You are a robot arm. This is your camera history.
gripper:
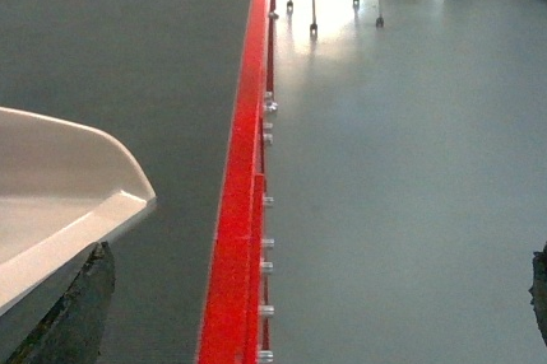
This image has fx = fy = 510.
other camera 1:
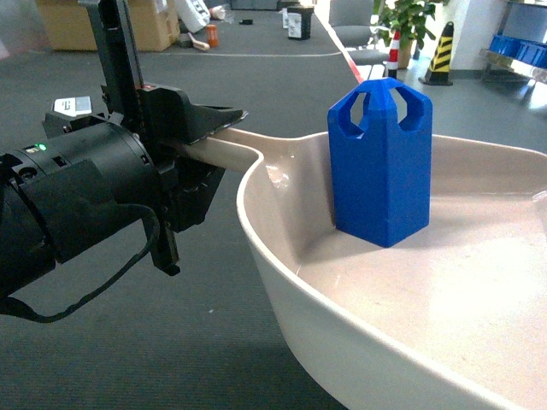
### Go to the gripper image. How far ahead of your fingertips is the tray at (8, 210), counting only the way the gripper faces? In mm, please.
roughly 124 mm

